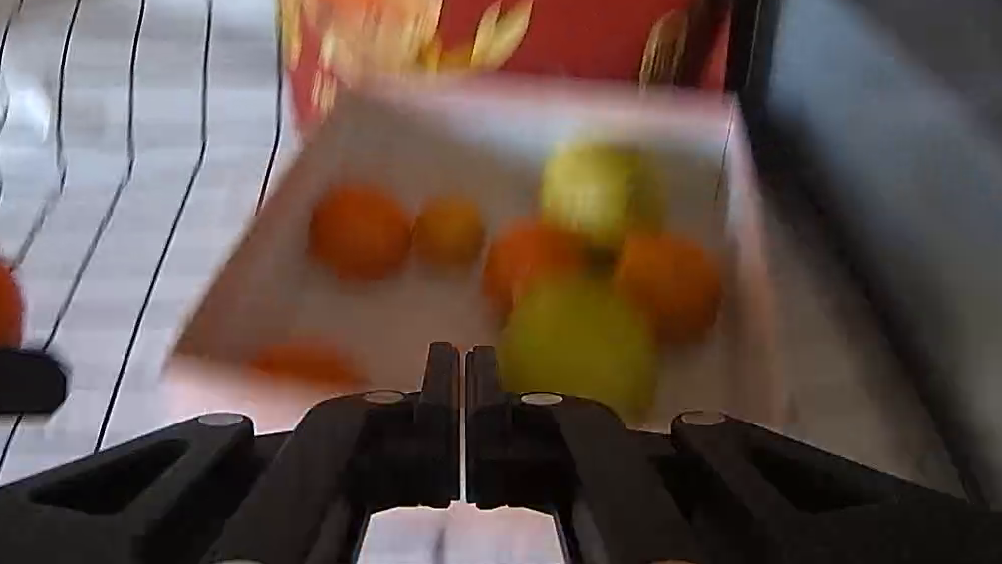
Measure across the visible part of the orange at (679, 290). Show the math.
Physical size ~ 5.2 cm
Opposite edges: (629, 234), (710, 326)
Size in pixels = sqrt((710 - 629)**2 + (326 - 234)**2) = 123 px
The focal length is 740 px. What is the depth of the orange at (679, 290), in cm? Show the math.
Depth = focal length * physical size / size in pixels = 740 * 5.2 / 123 = 31.3 cm
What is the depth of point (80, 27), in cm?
44.4
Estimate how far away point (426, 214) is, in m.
0.35
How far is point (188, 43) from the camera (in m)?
0.46
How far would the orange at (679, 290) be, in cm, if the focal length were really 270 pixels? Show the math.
Depth = focal length * physical size / size in pixels = 270 * 5.2 / 123 = 11.4 cm
